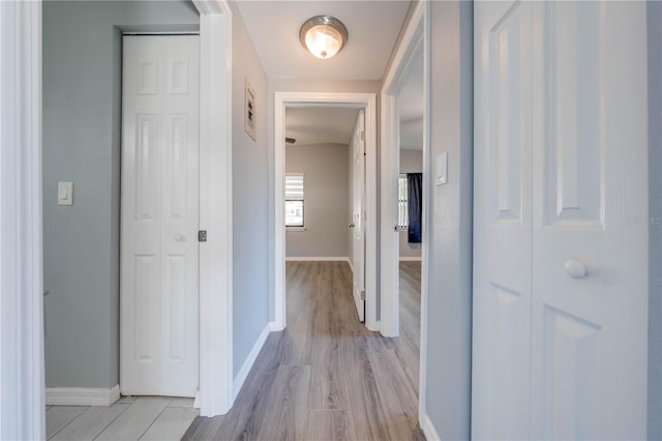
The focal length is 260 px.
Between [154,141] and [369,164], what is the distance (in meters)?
1.59

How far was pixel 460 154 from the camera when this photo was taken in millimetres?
921

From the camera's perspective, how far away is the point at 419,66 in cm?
216

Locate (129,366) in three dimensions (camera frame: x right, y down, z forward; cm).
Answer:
(-110, 80, 143)

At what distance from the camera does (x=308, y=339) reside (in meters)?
2.14

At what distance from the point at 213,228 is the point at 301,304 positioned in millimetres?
1967

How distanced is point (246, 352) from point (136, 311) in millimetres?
677

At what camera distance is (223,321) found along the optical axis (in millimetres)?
1323

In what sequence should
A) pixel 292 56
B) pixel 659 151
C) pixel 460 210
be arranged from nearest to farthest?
pixel 659 151 → pixel 460 210 → pixel 292 56

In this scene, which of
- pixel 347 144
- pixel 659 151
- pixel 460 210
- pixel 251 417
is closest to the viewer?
pixel 659 151

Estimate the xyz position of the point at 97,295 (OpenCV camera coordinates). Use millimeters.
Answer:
(-1242, 399, 1389)

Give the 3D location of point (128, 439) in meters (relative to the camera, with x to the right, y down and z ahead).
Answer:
(-0.91, 0.98, 1.17)

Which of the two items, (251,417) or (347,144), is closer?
(251,417)

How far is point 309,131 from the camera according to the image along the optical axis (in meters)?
4.81

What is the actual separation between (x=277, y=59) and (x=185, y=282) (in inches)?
70.1

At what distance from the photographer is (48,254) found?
1381 millimetres

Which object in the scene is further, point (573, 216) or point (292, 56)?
point (292, 56)

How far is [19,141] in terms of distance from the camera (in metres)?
0.50

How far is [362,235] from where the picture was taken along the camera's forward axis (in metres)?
2.54

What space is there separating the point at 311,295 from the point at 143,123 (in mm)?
2595

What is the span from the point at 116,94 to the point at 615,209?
2032 millimetres

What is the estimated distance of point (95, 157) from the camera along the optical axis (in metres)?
1.39

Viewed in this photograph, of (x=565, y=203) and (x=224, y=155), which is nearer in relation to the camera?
(x=565, y=203)
